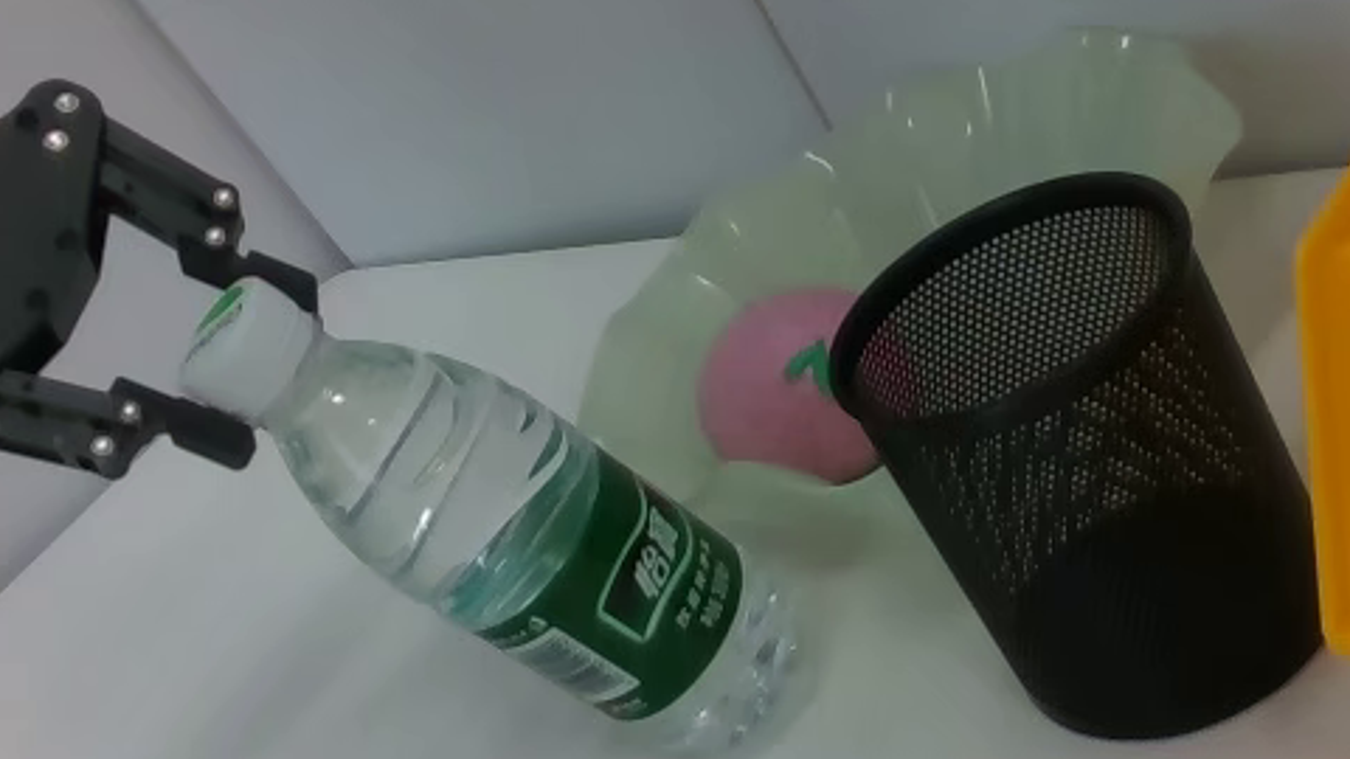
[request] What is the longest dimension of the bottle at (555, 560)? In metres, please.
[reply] 0.184 m
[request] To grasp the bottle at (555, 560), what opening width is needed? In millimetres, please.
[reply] 59 mm
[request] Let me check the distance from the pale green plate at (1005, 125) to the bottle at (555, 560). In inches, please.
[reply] 9.9 in
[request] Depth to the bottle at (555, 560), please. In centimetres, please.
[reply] 41.9 cm
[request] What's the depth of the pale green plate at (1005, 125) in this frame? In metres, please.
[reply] 0.569 m
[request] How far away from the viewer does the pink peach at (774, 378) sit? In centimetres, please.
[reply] 50.9 cm
